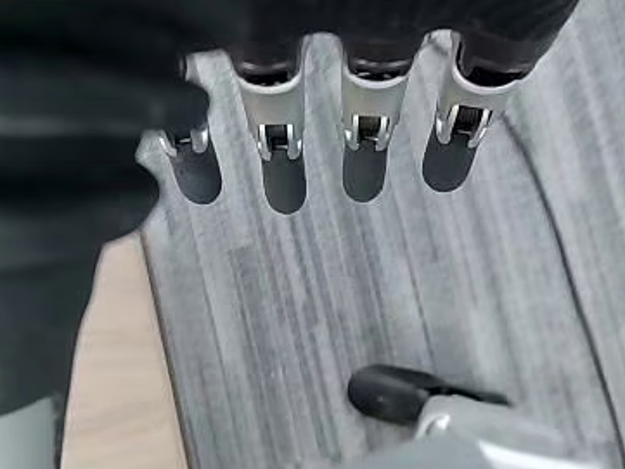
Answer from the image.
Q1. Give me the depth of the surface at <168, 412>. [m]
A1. ~0.641m

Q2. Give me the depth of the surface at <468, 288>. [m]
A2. ~0.618m

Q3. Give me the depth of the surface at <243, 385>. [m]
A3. ~0.655m

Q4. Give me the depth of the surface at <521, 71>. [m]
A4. ~0.143m

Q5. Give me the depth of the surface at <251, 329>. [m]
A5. ~0.663m

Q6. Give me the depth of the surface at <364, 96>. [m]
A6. ~0.162m

